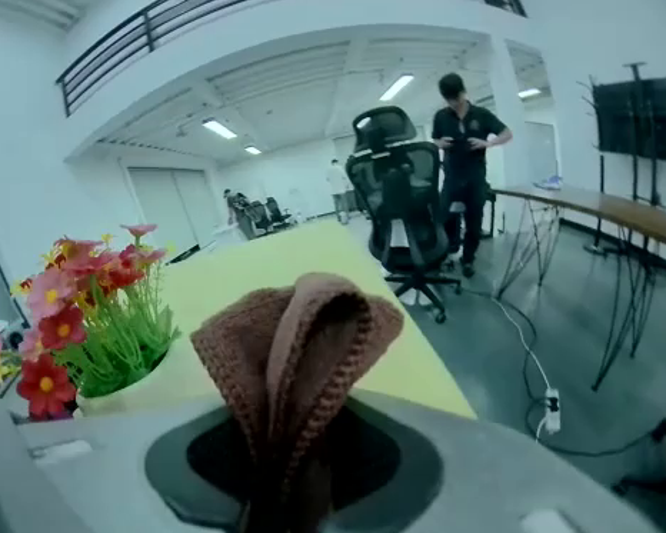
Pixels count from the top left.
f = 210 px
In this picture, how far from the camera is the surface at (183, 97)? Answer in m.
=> The surface at (183, 97) sits about 2.023 m away.
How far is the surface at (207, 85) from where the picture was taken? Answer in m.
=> I'd say 1.944 m.
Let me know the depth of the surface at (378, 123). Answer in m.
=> Its depth is about 0.922 m.
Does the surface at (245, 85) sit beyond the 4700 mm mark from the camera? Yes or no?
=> no
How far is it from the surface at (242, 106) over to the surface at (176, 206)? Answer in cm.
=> Estimated: 265.7 cm.
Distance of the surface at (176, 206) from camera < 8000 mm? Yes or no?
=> yes
